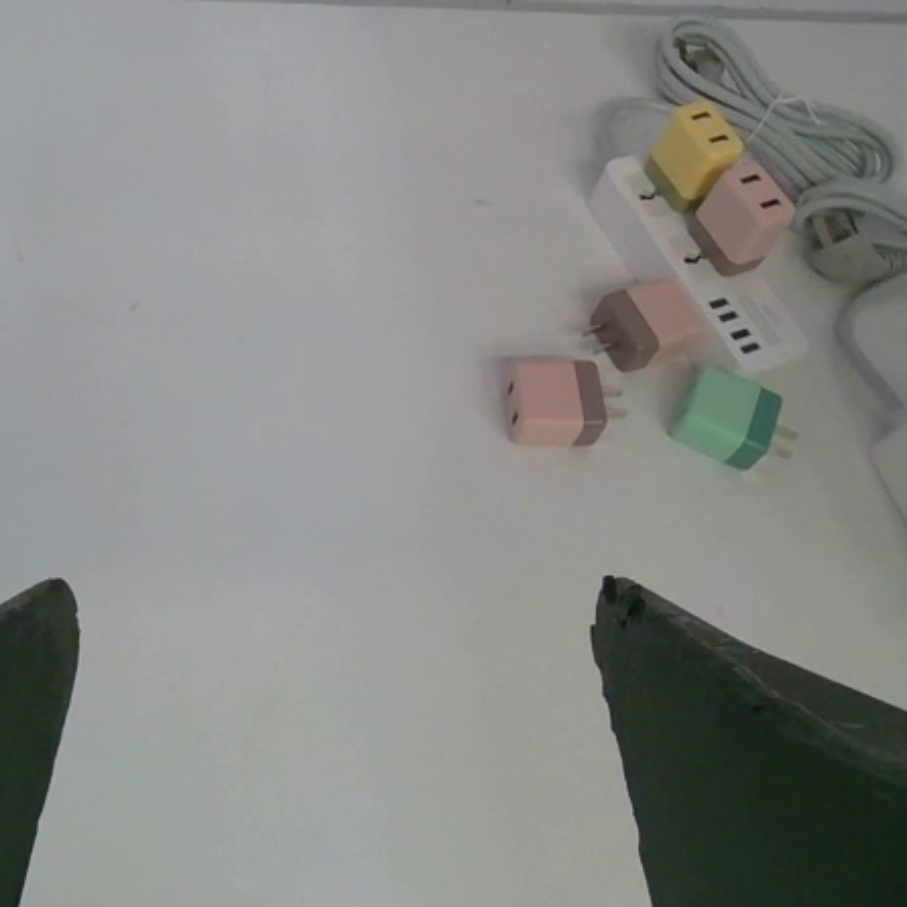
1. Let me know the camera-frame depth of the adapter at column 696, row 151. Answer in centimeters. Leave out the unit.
47.8
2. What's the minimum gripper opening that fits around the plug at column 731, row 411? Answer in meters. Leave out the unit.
0.047
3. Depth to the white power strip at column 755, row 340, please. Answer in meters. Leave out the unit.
0.473
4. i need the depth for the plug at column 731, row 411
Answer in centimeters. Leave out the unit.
45.6
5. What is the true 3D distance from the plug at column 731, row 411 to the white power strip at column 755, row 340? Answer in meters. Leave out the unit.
0.049
